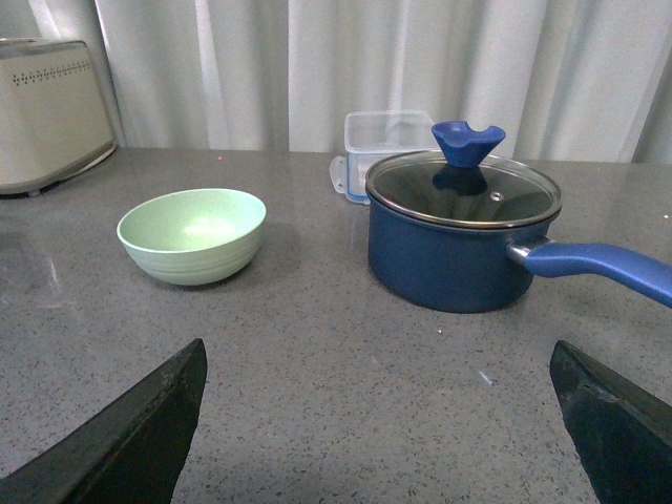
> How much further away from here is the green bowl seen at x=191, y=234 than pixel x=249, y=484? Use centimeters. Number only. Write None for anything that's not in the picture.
20.9
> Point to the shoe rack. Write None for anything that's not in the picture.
None
